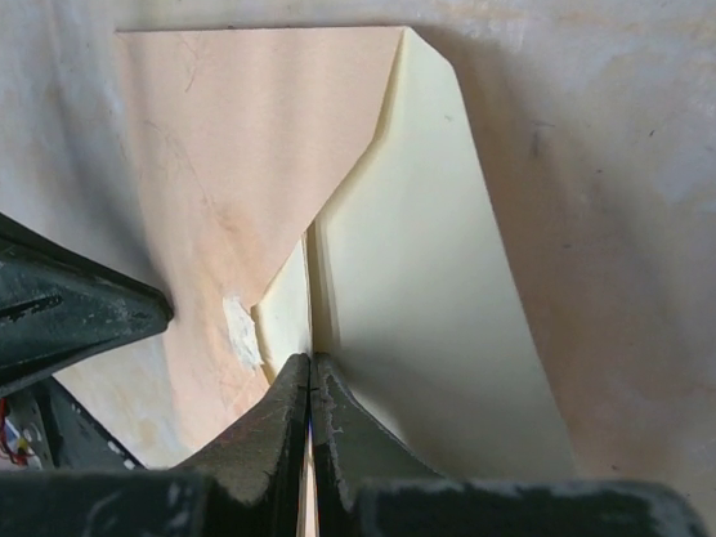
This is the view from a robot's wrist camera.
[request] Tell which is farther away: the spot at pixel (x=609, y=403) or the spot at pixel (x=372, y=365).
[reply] the spot at pixel (x=372, y=365)
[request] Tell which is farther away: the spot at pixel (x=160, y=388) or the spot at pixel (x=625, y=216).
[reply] the spot at pixel (x=160, y=388)
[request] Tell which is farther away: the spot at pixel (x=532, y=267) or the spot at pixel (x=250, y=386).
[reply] the spot at pixel (x=250, y=386)
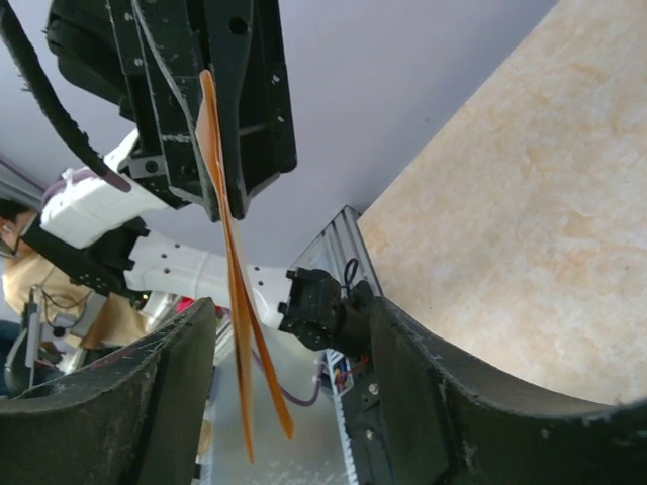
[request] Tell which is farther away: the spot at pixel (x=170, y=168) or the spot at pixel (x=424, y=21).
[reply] the spot at pixel (x=424, y=21)
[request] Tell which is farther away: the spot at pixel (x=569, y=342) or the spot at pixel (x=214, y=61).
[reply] the spot at pixel (x=569, y=342)
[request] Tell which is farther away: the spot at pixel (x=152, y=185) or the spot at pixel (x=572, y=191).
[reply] the spot at pixel (x=572, y=191)
